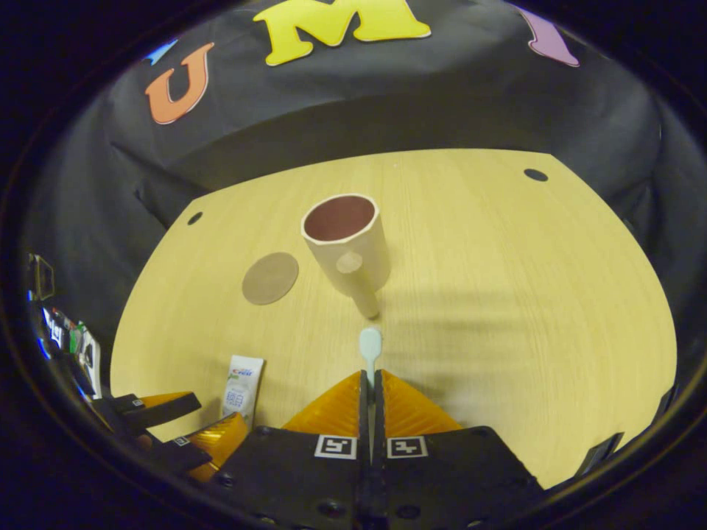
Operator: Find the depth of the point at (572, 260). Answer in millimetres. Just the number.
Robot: 240
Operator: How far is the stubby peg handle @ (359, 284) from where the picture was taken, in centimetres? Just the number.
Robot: 20.1
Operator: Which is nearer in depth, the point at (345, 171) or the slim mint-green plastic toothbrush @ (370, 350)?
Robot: slim mint-green plastic toothbrush @ (370, 350)
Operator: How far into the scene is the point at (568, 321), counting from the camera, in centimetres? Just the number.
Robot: 19.1
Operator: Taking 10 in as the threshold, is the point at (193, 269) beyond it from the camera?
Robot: Yes.
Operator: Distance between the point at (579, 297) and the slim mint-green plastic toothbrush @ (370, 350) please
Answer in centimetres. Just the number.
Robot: 28.1
